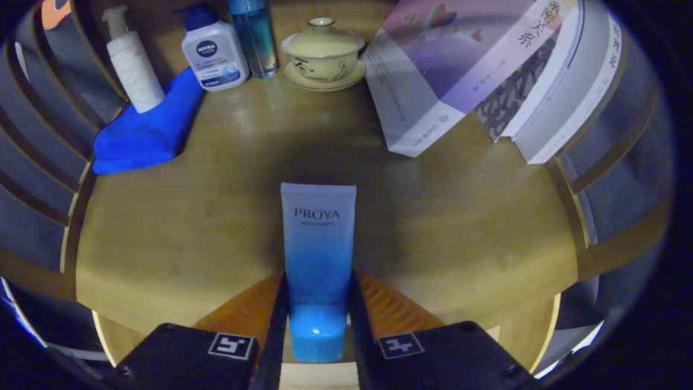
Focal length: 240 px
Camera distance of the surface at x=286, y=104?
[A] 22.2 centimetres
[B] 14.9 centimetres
[A]
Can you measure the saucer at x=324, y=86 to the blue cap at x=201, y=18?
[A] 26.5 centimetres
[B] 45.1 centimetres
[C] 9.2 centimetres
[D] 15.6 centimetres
[D]
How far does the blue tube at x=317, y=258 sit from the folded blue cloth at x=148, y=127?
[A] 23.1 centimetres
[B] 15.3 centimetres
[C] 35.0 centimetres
[A]
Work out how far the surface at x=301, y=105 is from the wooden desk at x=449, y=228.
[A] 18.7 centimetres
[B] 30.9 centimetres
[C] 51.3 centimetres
[A]
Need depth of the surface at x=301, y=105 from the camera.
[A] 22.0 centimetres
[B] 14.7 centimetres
[A]
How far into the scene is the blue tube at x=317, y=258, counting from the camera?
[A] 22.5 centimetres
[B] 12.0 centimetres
[B]
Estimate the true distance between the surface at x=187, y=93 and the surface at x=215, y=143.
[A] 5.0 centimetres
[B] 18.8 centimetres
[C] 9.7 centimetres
[C]
